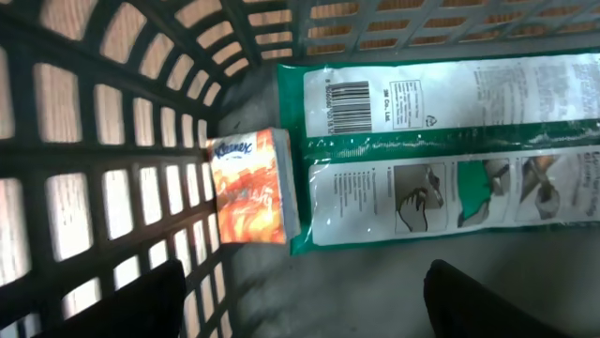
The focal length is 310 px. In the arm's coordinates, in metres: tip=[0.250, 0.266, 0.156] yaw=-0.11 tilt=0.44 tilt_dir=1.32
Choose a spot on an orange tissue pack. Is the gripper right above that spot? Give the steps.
Orange tissue pack: pixel (251, 186)
Where the gripper would land: (290, 217)
Offset right in the image ≈ -0.024 m
Offset up in the image ≈ 0.020 m
Image right, in the arm's axes = (cos(yaw), sin(yaw)) = (cos(-0.11), sin(-0.11)) = (0.994, -0.110)
Image up, in the arm's axes = (-sin(yaw), cos(yaw)) = (0.110, 0.994)
Move = offset right × image right + offset up × image up = -0.024 × (0.994, -0.110) + 0.020 × (0.110, 0.994) = (-0.022, 0.023) m
New position = tip + move = (0.250, 0.266) + (-0.022, 0.023) = (0.228, 0.289) m
Length of the move = √((-0.022)² + 0.023²) = 0.032 m
Lined up (within 0.02 m)? 0.032 ≥ 0.02, so no
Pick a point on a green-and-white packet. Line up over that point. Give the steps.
Green-and-white packet: pixel (450, 151)
Where the gripper would land: (290, 217)
Offset right in the image ≈ 0.120 m
Offset up in the image ≈ 0.045 m
Image right, in the arm's axes = (cos(yaw), sin(yaw)) = (cos(-0.11), sin(-0.11)) = (0.994, -0.110)
Image up, in the arm's axes = (-sin(yaw), cos(yaw)) = (0.110, 0.994)
Move = offset right × image right + offset up × image up = 0.120 × (0.994, -0.110) + 0.045 × (0.110, 0.994) = (0.124, 0.032) m
New position = tip + move = (0.250, 0.266) + (0.124, 0.032) = (0.374, 0.298) m
Length of the move = √(0.124² + 0.032²) = 0.128 m
Lined up before moving (within 0.02 m)? 0.128 ≥ 0.02, so no
